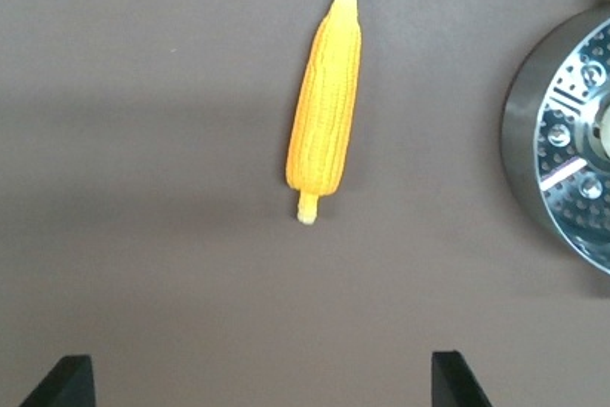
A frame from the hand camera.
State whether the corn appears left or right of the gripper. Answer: The side of the gripper that the corn is on is the right.
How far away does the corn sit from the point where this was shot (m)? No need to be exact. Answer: The corn appears at a camera distance of 0.48 meters.
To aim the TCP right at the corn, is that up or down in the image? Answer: For the fingers to point right at the corn, the wrist-cam view says move up.
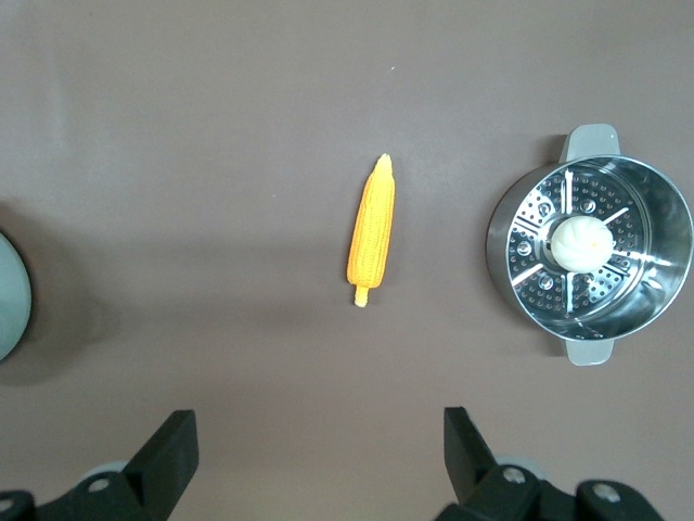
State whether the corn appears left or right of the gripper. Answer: The side of the gripper that the corn is on is the right.
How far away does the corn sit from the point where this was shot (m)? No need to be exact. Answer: The corn appears at a camera distance of 0.56 meters.
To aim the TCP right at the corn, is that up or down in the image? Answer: For the fingers to point right at the corn, the wrist-cam view says move up.
